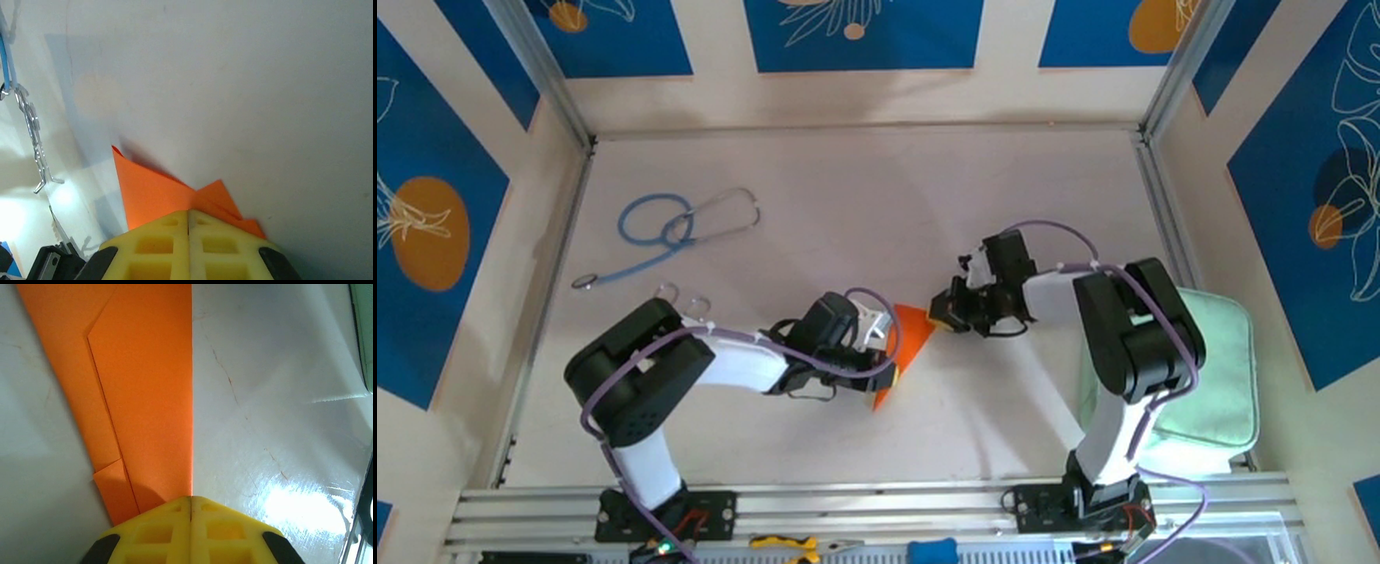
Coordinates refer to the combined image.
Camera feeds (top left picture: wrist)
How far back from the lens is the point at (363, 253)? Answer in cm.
approximately 4.8 centimetres

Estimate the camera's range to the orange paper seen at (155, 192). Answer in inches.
approximately 4.3 inches

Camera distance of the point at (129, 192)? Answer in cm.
approximately 13.2 centimetres

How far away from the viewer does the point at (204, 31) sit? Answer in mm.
approximately 62 millimetres

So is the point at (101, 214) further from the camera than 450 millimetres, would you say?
no

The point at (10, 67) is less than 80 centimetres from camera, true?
yes

